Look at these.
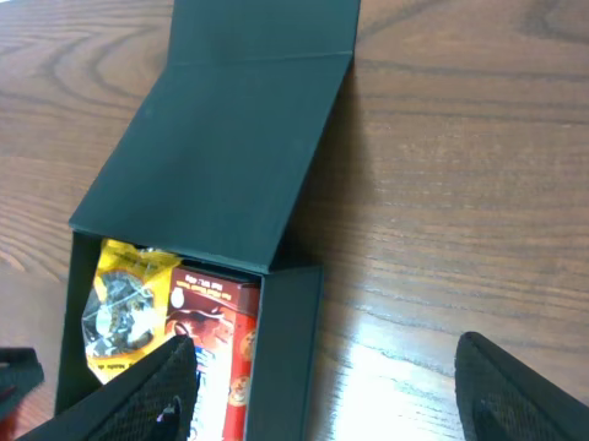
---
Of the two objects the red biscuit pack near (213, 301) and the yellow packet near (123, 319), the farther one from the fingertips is the yellow packet.
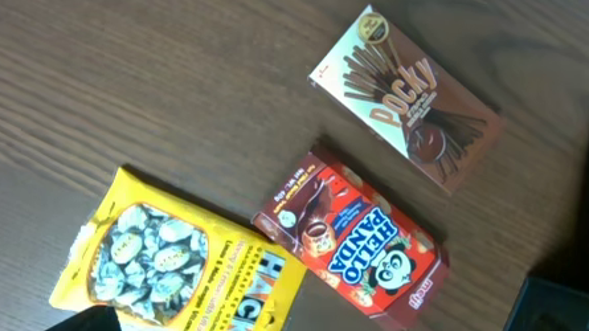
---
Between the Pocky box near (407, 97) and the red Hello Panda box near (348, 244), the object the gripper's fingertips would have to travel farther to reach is the Pocky box.
